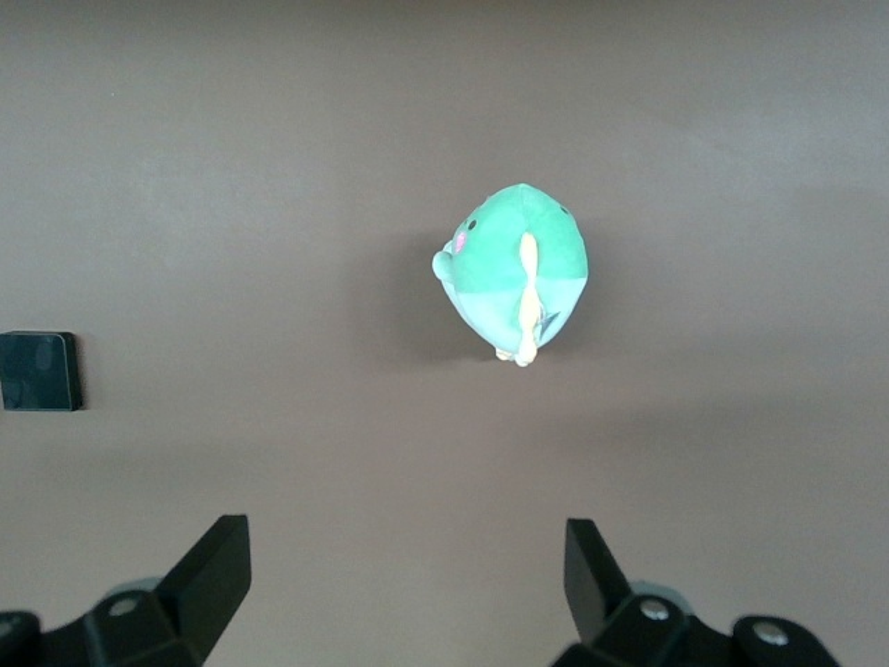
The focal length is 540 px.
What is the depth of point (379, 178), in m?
0.539
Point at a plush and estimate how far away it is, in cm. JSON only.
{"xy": [518, 273], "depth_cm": 37.5}
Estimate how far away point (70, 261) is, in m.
0.553
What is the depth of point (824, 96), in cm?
52.2
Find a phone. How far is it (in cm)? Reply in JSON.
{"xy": [36, 370], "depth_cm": 55.5}
